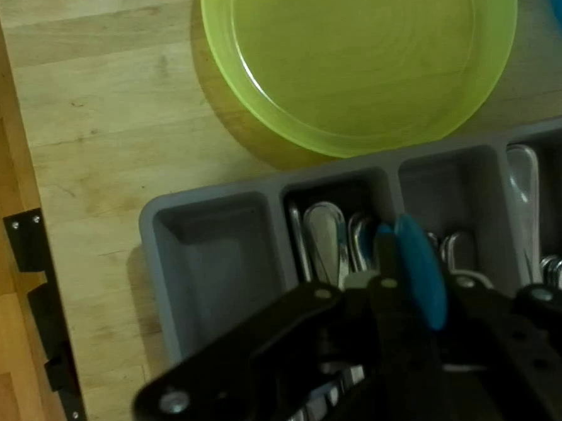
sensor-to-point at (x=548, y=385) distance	8 cm.
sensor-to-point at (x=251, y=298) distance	28 cm.
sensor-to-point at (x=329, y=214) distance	26 cm.
